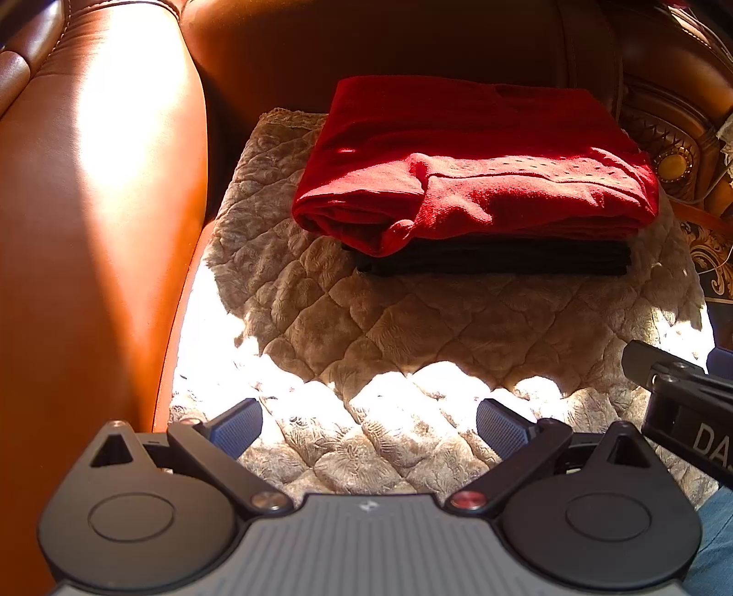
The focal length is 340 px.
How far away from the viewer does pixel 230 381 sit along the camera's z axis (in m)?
0.232

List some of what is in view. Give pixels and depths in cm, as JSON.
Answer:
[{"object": "folded black garment", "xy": [495, 264], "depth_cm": 22.6}, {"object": "folded red knit sweater", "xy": [467, 174], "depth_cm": 19.1}]

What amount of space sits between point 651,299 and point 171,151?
18.18 inches

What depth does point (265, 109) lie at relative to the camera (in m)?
0.337

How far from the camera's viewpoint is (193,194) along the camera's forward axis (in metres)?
0.311

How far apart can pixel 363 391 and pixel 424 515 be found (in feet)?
0.519

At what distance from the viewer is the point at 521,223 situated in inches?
7.54

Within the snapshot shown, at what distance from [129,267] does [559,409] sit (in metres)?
0.346

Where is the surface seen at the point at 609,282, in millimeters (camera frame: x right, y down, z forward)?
(185, -28, 216)

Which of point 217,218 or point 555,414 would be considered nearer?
point 555,414

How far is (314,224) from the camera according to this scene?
0.761 feet

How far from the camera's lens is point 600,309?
211mm

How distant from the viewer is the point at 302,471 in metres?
0.200

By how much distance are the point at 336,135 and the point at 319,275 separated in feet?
0.362

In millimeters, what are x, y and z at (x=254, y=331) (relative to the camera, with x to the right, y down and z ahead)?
(-86, 10, 245)

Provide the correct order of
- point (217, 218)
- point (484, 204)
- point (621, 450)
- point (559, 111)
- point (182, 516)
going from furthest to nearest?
point (217, 218)
point (559, 111)
point (484, 204)
point (621, 450)
point (182, 516)

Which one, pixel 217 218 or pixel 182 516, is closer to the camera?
pixel 182 516

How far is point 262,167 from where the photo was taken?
11.83 inches
